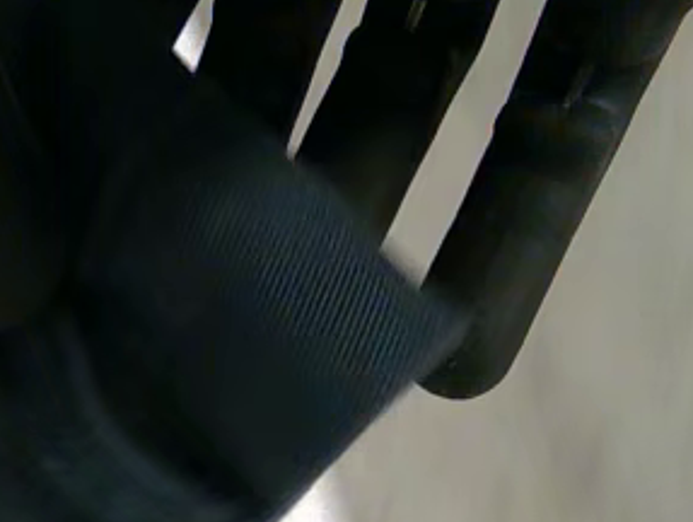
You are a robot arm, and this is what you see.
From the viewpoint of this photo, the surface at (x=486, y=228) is 13 centimeters away.
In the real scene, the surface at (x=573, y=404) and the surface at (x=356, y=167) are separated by 51 centimeters, point to point.
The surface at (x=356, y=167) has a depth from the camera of 14 centimeters.
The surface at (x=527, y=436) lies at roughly 63 centimeters from the camera.
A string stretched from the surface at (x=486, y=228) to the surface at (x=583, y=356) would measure 51 centimeters.
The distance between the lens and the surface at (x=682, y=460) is 60 centimeters.
